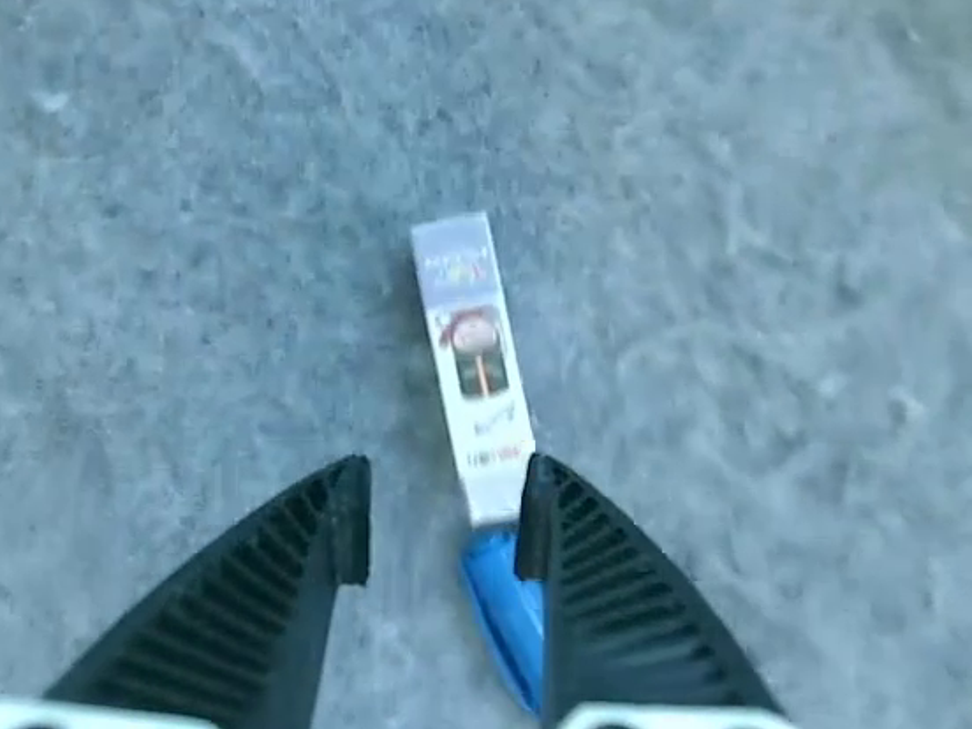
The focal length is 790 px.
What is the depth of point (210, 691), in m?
0.08
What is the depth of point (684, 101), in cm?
17.6
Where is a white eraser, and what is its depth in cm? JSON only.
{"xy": [453, 249], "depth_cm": 16.1}
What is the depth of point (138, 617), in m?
0.09
